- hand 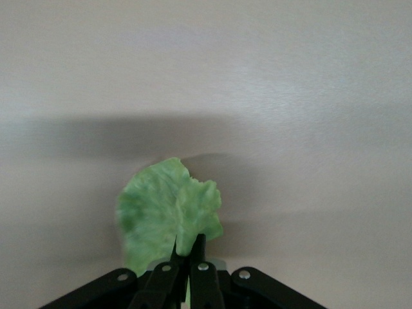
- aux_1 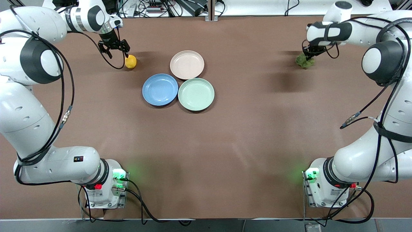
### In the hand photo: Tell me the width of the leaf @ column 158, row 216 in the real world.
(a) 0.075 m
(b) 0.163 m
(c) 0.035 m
(a)

